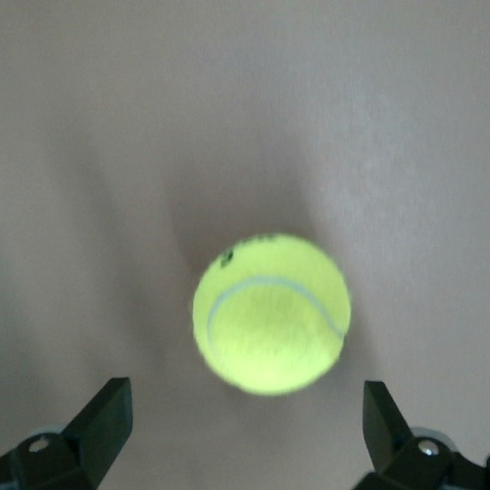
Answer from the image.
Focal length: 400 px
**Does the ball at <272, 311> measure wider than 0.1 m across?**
No

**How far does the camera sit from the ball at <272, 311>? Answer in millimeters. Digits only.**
150

